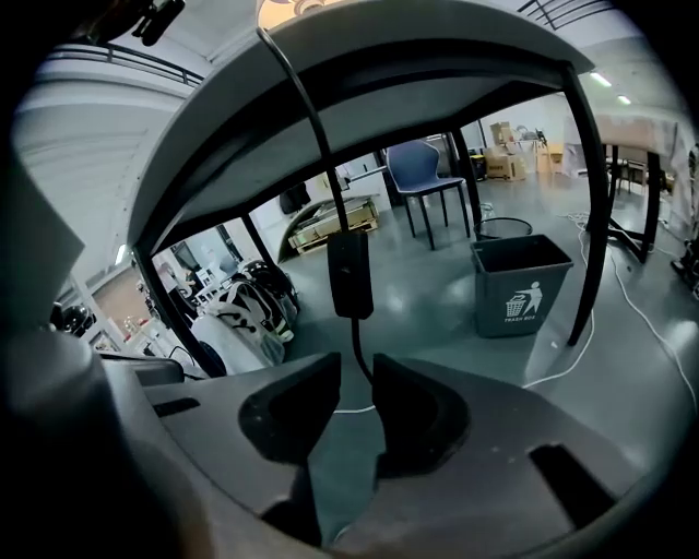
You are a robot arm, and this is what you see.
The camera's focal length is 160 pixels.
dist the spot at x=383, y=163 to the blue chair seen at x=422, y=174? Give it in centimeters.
Approx. 216.7 centimeters.
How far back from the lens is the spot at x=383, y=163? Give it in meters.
Approx. 2.864 meters.
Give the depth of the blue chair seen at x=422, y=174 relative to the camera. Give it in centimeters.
Approx. 117.9 centimeters.
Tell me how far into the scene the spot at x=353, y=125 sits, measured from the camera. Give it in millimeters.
Approx. 338 millimeters.
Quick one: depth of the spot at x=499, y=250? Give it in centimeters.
Approx. 43.0 centimeters.
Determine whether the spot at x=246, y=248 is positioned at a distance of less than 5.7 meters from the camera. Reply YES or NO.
YES.
